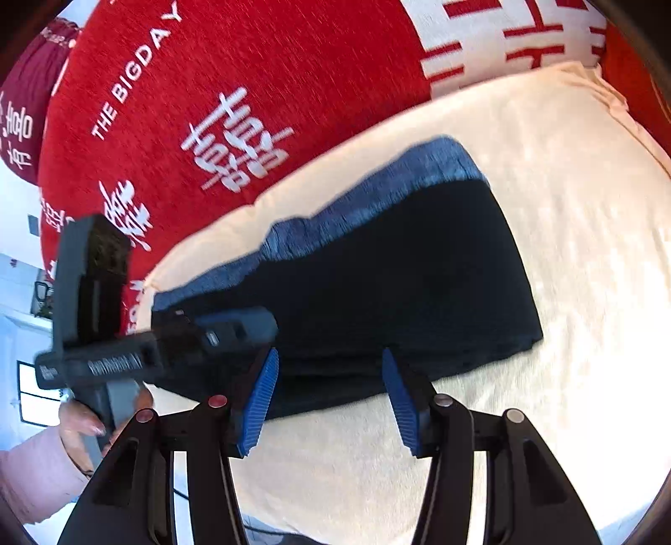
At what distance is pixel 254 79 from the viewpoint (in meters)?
0.226

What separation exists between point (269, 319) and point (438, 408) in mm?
111

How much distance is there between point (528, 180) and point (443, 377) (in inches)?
7.18

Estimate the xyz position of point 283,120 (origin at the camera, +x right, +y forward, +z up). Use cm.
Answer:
(-5.7, 27.5, 20.7)

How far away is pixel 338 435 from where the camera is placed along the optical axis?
7.72 inches

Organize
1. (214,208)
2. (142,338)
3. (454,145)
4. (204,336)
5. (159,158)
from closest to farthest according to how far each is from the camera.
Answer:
(142,338), (204,336), (454,145), (159,158), (214,208)

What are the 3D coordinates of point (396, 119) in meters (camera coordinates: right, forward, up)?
(0.083, 0.260, 0.201)

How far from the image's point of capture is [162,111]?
0.261 meters

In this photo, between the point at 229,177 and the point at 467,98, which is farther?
the point at 229,177

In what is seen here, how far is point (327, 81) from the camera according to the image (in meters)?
0.227

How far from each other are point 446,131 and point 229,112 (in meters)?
0.267

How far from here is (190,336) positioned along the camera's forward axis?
0.370 feet

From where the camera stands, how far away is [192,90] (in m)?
0.238

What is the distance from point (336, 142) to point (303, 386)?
0.964 ft

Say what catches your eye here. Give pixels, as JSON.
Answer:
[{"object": "pants", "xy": [420, 273]}]

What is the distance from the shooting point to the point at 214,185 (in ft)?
1.232

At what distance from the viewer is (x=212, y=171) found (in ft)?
1.150

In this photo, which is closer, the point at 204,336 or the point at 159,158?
the point at 204,336
